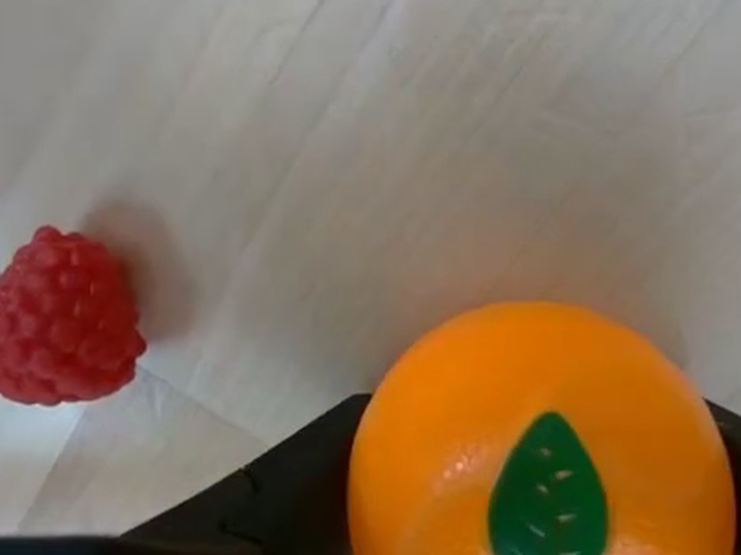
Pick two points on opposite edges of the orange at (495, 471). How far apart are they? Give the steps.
Real span ≈ 4.7 cm
Edge pixels: (351, 471), (727, 471)
Span in the image = 727 - 351 = 376 px
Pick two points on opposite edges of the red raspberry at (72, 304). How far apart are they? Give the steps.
Real span ≈ 2.6 cm
Edge pixels: (29, 404), (99, 242)
Span in the image = √((99 - 29)² + (404 - 242)²) = 176 px
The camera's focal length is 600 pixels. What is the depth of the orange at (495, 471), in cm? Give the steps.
Distance = focal length · real span / span in the image = 600 · 4.7 / 376 = 7.5 cm
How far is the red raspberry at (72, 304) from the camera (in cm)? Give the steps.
Distance = focal length · real span / span in the image = 600 · 2.6 / 176 = 8.9 cm
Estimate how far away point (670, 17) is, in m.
0.08
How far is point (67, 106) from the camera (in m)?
0.08
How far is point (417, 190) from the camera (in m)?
0.09
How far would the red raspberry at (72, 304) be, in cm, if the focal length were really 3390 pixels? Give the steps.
Distance = focal length · real span / span in the image = 3390 · 2.6 / 176 = 50.1 cm
